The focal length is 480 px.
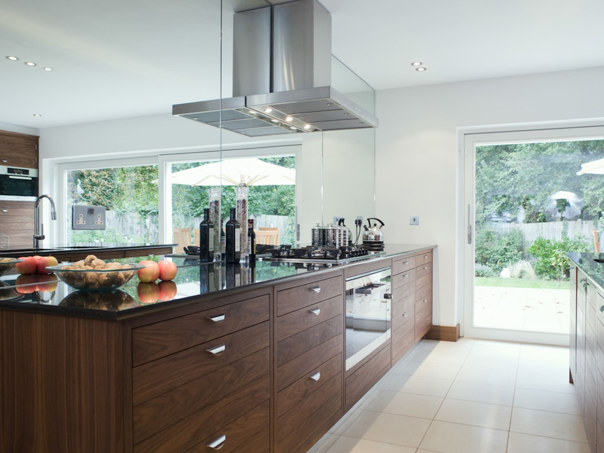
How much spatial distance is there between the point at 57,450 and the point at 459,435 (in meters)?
2.00

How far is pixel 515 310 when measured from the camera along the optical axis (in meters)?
4.52

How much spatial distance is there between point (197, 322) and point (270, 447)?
0.68m

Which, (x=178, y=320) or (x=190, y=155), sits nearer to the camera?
(x=178, y=320)

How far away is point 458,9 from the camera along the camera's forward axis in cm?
293

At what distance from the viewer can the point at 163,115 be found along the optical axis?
2.10 meters

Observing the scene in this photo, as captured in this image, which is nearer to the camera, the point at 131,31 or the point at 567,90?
the point at 131,31

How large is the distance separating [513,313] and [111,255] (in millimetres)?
3805

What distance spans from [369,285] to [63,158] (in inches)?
67.5

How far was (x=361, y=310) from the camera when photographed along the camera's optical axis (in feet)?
8.67

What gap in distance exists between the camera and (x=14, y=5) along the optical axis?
60.3 inches

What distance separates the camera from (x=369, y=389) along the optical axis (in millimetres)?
2780

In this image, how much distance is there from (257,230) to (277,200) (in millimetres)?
429

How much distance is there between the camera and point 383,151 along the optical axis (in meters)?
4.76

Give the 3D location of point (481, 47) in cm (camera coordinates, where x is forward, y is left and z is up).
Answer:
(358, -134, 133)

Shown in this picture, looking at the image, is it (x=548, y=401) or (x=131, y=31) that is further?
(x=548, y=401)

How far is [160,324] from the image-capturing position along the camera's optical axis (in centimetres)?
121

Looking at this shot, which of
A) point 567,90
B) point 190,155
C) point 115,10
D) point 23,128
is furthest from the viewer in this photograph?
point 567,90

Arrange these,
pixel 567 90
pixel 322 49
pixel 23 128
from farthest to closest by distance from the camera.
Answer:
pixel 567 90 > pixel 322 49 > pixel 23 128

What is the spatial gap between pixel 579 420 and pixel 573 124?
2676 mm

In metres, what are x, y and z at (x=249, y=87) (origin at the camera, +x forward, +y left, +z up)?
(2.89, 0.32, 0.84)

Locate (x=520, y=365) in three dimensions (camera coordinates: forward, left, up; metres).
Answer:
(3.74, -1.70, -1.08)

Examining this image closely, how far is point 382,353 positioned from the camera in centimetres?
299
